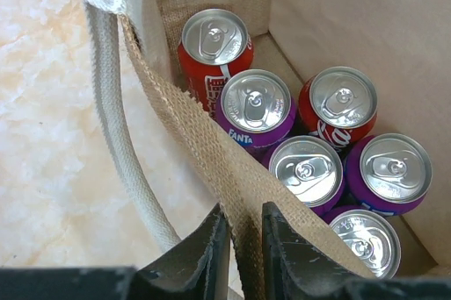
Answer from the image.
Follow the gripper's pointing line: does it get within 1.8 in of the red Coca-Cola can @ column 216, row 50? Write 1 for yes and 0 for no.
1
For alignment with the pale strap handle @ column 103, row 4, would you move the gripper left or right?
left
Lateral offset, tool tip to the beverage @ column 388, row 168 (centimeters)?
right by 10.3 cm
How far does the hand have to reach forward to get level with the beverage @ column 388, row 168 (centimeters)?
8.1 cm
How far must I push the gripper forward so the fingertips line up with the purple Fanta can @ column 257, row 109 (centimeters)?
12.2 cm
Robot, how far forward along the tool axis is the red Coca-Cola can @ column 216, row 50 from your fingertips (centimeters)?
16.8 cm
